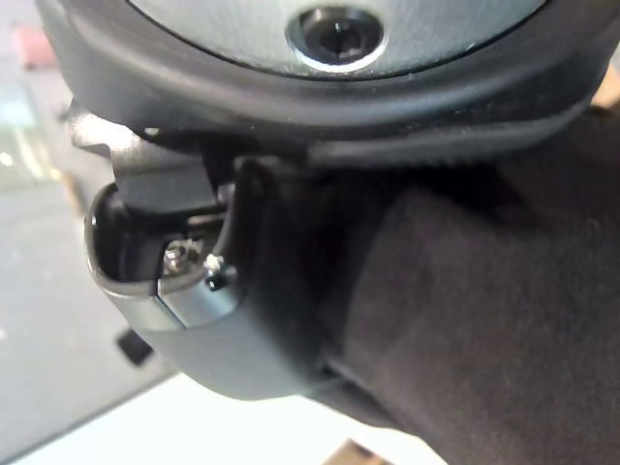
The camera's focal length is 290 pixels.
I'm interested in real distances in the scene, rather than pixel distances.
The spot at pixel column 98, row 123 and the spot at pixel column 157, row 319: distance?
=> 0.045 metres
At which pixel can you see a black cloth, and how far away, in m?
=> column 484, row 291, 0.070 metres
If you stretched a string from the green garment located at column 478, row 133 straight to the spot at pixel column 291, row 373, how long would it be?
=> This photo doesn't show any green garment.
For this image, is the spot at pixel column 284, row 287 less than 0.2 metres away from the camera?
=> yep
